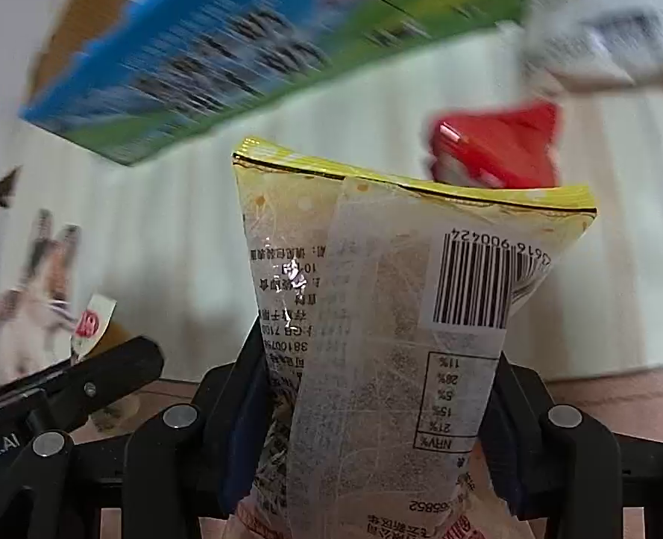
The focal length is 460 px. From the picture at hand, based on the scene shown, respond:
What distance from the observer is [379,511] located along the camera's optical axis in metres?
0.097

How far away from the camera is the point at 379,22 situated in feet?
0.675

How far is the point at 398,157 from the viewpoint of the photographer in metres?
0.216

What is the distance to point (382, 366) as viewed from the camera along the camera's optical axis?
0.092 m

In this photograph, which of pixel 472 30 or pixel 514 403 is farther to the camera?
pixel 472 30

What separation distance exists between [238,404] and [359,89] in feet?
0.642

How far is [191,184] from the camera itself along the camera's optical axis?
30.0cm

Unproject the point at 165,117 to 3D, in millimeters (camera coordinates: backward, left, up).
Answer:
(-285, 114, 99)

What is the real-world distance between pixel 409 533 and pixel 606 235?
0.134 metres

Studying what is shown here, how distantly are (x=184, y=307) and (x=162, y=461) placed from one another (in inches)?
8.75

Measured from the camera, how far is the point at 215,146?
0.293m

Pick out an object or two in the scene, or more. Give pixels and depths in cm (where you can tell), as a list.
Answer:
- yellow-edged clear snack bag (397,360)
- white packet (605,16): 15.7 cm
- red packet (497,147): 16.1 cm

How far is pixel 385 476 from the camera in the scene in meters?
0.095

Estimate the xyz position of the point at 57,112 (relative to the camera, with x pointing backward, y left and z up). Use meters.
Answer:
(-0.268, 0.194, 0.101)

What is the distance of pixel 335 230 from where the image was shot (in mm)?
95

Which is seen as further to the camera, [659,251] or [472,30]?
[472,30]

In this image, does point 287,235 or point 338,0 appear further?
point 338,0

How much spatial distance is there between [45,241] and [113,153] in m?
0.136
